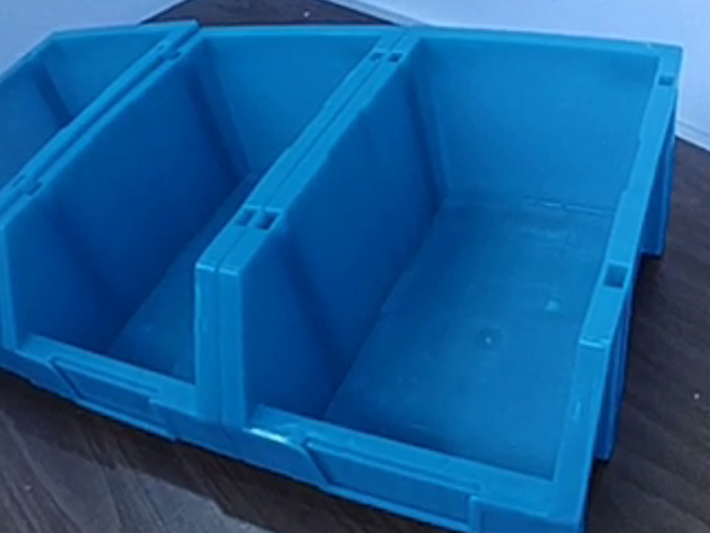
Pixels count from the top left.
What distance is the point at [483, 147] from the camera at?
429 mm
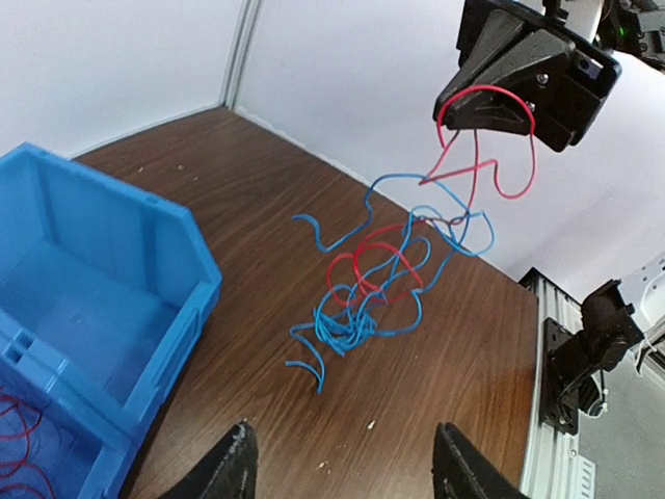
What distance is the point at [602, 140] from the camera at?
422 mm
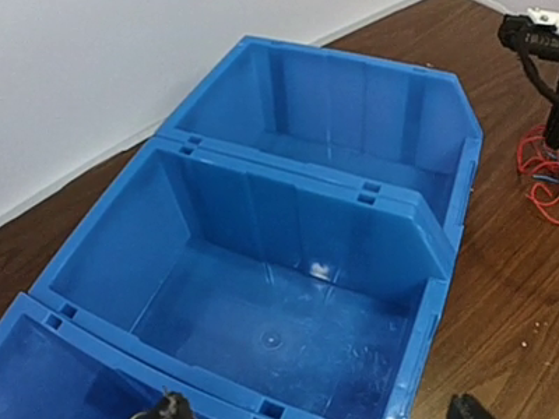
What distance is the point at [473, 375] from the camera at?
318 mm
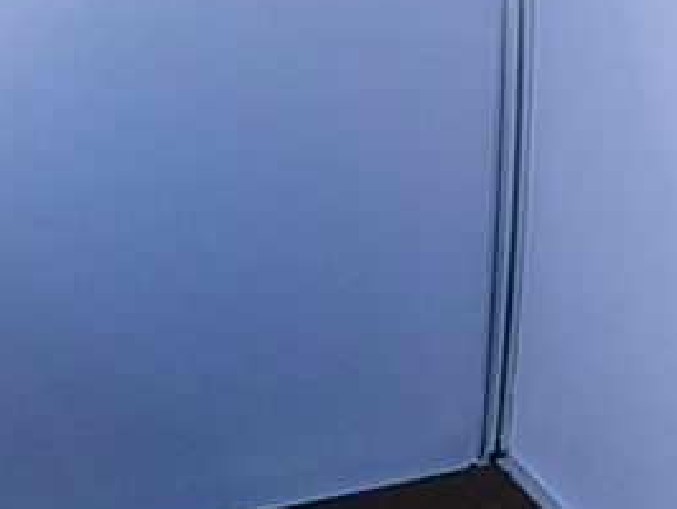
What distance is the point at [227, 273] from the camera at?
931 mm
